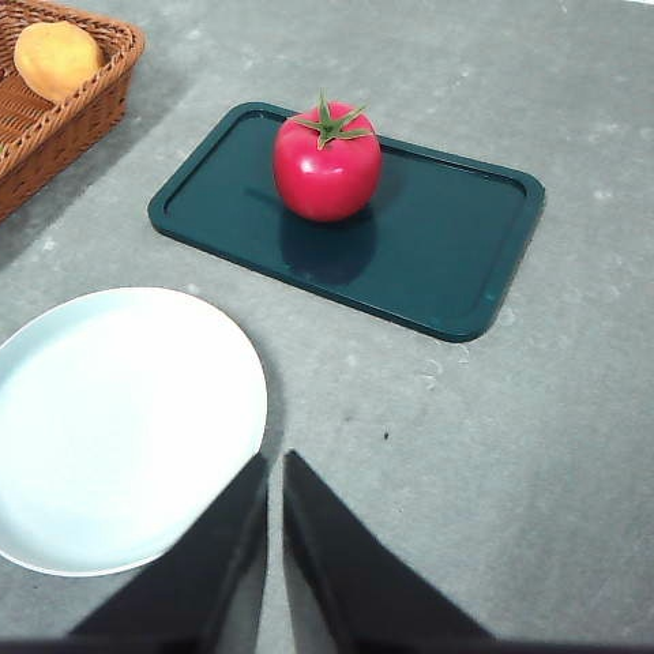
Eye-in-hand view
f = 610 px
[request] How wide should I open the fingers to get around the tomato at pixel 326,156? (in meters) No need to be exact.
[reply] 0.07 meters.
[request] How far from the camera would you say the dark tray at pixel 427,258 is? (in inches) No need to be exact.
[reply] 17 inches.
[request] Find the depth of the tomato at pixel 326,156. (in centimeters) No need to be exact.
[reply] 41 centimeters.
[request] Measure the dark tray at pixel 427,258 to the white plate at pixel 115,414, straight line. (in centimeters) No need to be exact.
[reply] 23 centimeters.
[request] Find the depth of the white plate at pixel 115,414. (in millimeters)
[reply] 376 millimeters.
